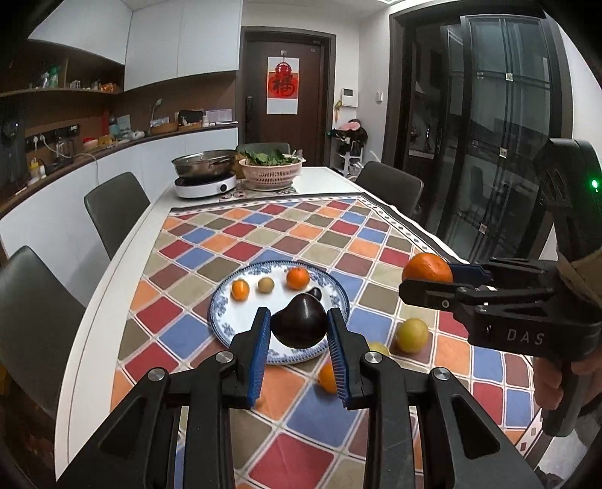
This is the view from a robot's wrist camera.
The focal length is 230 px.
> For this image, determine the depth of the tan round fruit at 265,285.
379 mm or so.
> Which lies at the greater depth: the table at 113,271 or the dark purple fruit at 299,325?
The table, I'd say.
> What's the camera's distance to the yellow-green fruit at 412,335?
About 269 mm from the camera.
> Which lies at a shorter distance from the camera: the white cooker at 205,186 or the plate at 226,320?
The plate is closer.
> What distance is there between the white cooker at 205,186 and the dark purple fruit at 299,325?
They're about 760 mm apart.
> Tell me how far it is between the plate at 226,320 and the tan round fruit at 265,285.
roughly 90 mm
